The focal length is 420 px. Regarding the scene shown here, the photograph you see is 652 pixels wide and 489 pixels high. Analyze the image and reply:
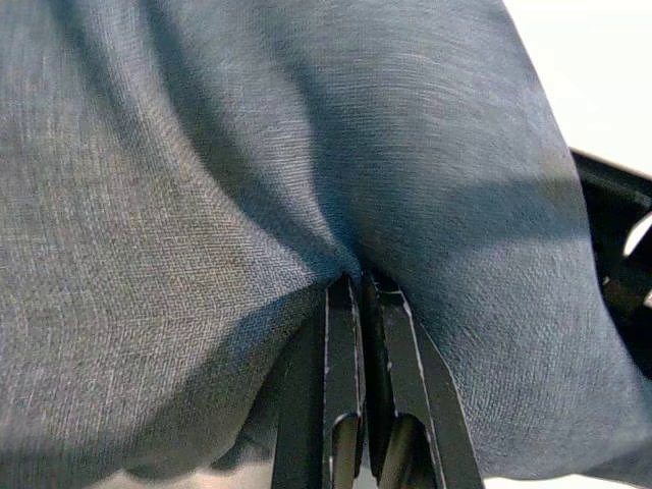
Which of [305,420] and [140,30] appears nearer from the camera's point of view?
[305,420]

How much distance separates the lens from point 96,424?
0.079 metres

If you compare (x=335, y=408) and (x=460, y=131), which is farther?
(x=460, y=131)

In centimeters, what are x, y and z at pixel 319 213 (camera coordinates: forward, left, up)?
(9.9, 0.2, 0.6)

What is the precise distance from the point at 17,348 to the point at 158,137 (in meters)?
0.048

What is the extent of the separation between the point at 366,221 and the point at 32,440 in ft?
0.258

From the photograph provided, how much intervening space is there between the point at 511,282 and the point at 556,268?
0.037ft

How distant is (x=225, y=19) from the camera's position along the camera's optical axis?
0.093 m

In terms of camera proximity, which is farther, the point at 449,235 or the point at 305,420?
the point at 449,235

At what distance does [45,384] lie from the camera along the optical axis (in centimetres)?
7.5

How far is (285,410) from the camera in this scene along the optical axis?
67 millimetres

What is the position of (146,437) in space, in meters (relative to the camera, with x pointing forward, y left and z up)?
(0.085, 0.038, -0.042)

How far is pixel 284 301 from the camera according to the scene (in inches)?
3.86

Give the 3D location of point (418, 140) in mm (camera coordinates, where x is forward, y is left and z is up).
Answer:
(90, -20, 21)

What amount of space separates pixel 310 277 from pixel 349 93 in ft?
0.144

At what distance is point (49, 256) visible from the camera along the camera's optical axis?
0.076m

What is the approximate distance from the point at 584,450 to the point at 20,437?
124 mm

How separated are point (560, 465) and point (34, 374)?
12.1cm

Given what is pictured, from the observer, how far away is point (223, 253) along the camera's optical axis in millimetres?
91

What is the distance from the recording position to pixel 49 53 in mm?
86

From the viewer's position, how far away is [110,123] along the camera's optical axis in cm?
8.4
